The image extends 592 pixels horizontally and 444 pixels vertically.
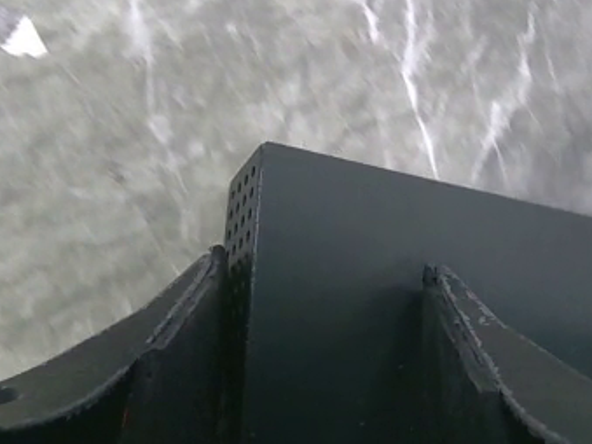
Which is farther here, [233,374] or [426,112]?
[426,112]

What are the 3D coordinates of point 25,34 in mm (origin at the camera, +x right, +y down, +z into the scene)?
(-63, -44, 163)

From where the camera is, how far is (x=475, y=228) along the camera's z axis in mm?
160

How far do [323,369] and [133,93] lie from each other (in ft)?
0.27

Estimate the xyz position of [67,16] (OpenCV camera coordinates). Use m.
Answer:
(-0.055, -0.050, 0.169)

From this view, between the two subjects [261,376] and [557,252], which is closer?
[261,376]

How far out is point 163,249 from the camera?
15.9cm

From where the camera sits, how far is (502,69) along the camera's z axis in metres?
0.22

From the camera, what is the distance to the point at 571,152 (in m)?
0.22

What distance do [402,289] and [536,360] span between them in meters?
0.06

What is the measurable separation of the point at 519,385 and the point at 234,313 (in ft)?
0.22

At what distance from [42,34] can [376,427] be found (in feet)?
0.39

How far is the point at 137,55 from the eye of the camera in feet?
0.56

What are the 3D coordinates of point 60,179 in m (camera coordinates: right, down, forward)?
(-0.052, -0.010, 0.156)

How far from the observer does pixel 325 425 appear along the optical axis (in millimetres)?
133

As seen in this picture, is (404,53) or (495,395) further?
(404,53)

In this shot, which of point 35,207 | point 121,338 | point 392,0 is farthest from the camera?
point 392,0

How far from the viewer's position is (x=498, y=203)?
6.50 inches

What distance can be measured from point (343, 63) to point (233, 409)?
0.350 ft

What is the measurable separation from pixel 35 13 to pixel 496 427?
0.480 ft

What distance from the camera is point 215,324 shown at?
0.399 ft

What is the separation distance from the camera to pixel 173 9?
0.591 ft

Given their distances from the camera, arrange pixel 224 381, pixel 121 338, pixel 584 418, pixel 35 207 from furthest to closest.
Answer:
pixel 35 207
pixel 224 381
pixel 121 338
pixel 584 418
